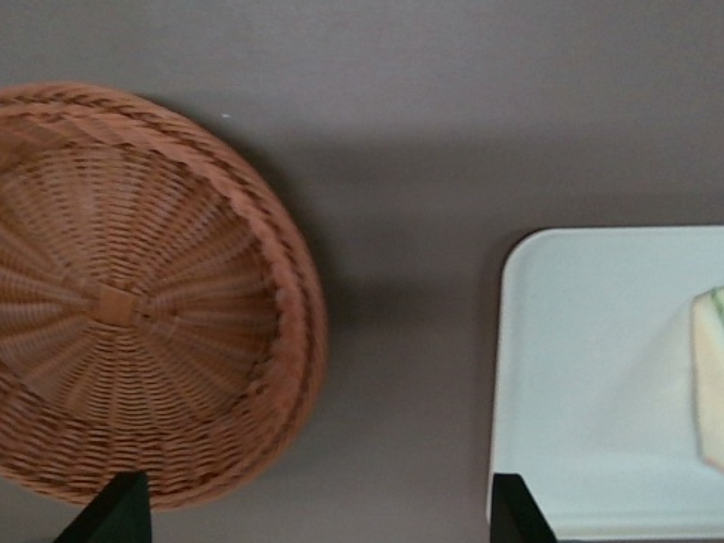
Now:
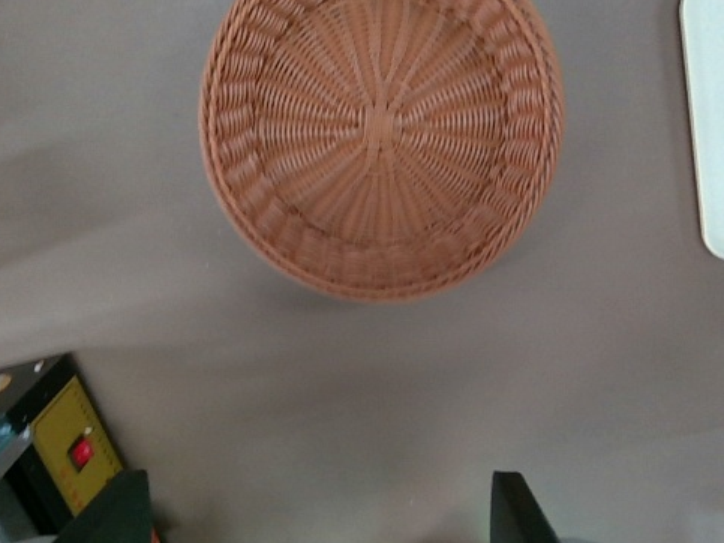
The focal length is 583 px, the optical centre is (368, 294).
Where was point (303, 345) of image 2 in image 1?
[8, 505]
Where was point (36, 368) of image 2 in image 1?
out of view
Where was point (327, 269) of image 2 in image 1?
[20, 452]
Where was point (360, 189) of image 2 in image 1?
[88, 365]
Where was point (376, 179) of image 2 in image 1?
[110, 359]
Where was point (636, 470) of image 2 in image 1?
out of view
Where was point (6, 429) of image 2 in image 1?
out of view
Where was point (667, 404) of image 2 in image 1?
out of view
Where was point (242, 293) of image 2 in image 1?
out of view
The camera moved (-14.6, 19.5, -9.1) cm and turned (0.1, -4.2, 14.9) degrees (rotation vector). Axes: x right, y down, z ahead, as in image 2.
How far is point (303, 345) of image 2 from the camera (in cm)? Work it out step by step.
In image 1: (8, 505)
Lens distortion: small
With the camera's turn undone = (8, 505) rotated by (-0.1, 4.2, -14.9) degrees = (127, 575)
Disparity in y = 575 - 345 = 230 px
Pixels from centre = 575 - 294 = 281 px
Depth = (focal length * move down - pixels from centre * move ahead) / disparity = (583 * 19.5 - 281 * (-9.1)) / 230 = (11368.5 - (-2557.1)) / 230 = 13925.6 / 230 = 60.5 cm
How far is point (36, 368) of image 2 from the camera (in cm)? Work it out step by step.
In image 1: out of view, so can't triangulate
Estimated depth ~ 57.3 cm
